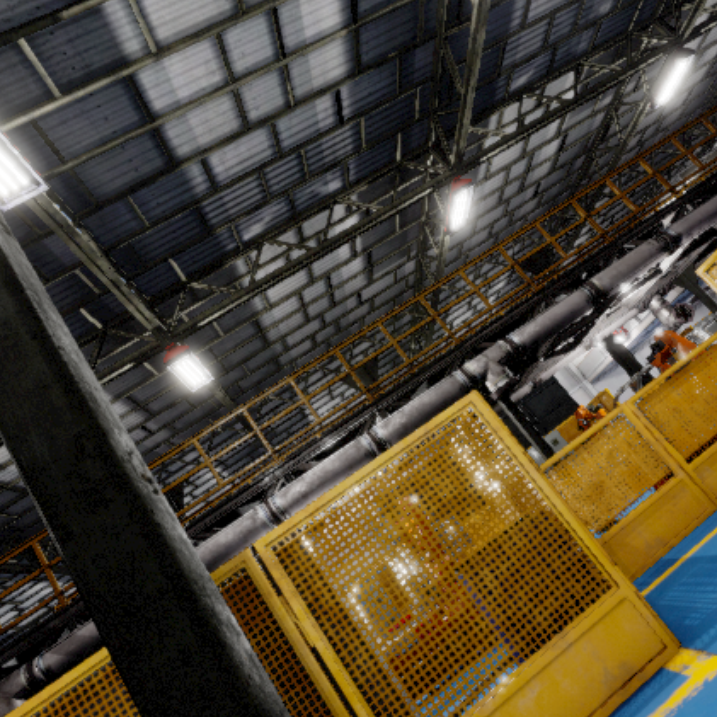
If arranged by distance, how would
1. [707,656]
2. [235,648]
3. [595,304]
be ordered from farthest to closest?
[595,304] → [707,656] → [235,648]

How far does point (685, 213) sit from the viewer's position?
1142 centimetres

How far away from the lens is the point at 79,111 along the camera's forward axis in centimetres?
832

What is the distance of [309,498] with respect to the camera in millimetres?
8850

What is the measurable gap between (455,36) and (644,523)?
10100 mm

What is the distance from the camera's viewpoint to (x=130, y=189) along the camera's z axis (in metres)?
9.73

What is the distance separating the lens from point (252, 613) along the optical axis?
3.66m

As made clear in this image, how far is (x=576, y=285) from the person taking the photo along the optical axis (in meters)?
12.1

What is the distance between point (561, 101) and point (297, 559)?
1395cm

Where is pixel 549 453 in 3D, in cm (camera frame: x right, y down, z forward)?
(342, 172, 933)

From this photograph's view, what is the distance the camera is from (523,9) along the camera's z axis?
11.8 meters

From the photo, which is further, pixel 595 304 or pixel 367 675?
pixel 595 304

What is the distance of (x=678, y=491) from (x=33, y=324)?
6100mm

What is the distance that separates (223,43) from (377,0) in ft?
9.29

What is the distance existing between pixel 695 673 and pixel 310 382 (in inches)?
734

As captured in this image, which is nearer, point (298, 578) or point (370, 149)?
point (298, 578)

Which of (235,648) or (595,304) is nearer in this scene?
(235,648)

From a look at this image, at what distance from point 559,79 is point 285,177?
330 inches

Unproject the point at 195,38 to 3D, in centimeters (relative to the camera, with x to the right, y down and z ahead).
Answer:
(-228, -454, 833)

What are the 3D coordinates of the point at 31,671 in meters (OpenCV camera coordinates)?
(-4.69, 4.57, 8.06)

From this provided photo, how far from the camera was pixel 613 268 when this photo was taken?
10.1m

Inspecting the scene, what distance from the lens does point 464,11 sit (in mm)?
10883

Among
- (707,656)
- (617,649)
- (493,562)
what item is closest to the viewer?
(707,656)
